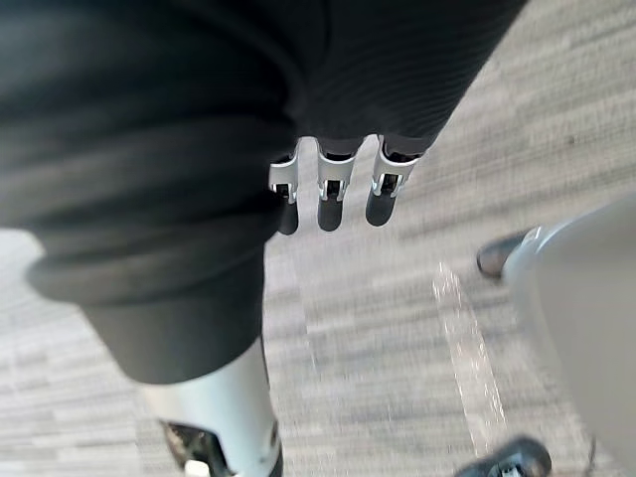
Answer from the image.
**Question:** Which one is more distant from the lens: point (x=125, y=361) or point (x=547, y=429)?
**Answer:** Point (x=547, y=429) is the farther one.

**Question:** Give me the depth of point (x=507, y=167). No need to be exact.
**Answer:** The depth is 52 centimetres.

**Question:** Need to know the nearer one: point (x=94, y=399) or point (x=480, y=137).
**Answer:** Point (x=480, y=137).

**Question:** How much distance separates the camera from point (x=431, y=412)? No need to be exact.
**Answer:** Around 54 centimetres.

**Question:** Taking depth into account, what's the distance between point (x=125, y=361) and point (x=94, y=399)? No need to be exact.
**Answer:** It's about 104 centimetres.

**Question:** How far is point (x=480, y=137) away from point (x=547, y=429)? No need to be exact.
**Answer:** About 50 centimetres apart.

**Question:** So how far away from us is point (x=19, y=238) in this picture? No need to be exact.
**Answer:** Approximately 103 centimetres.

